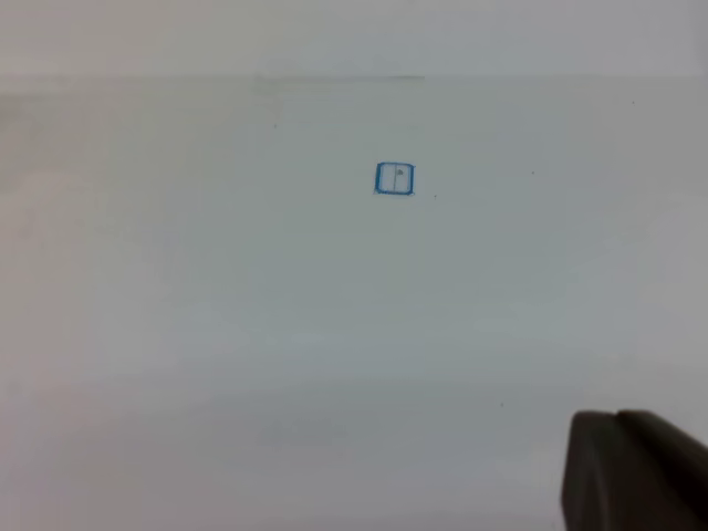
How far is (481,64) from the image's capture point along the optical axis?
1.789ft

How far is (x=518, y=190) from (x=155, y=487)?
308mm

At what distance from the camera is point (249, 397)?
0.359 metres

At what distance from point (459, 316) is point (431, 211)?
9.0 centimetres

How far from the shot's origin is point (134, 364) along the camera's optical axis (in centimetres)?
37.1

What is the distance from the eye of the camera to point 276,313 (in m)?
0.402

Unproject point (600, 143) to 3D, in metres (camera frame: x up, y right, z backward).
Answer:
(0.105, 0.191, -0.502)

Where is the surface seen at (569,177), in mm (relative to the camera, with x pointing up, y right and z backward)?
(77, 162, -482)

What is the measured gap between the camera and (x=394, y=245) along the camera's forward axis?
44.3 centimetres

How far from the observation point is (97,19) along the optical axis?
52.7 centimetres

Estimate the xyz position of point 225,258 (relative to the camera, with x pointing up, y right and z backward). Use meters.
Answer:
(0.017, -0.075, -0.432)

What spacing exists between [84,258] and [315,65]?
24.5 centimetres

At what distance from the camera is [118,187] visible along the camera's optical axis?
474 mm

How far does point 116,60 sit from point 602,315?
1.372 ft

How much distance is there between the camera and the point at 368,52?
541 mm

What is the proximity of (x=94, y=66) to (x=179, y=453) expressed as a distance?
1.187 feet

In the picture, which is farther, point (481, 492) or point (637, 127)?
point (637, 127)

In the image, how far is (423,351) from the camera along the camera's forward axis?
1.268 ft

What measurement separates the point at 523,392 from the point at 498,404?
0.69 inches

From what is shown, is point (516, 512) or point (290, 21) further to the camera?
point (290, 21)

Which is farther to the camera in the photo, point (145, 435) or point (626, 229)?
point (626, 229)
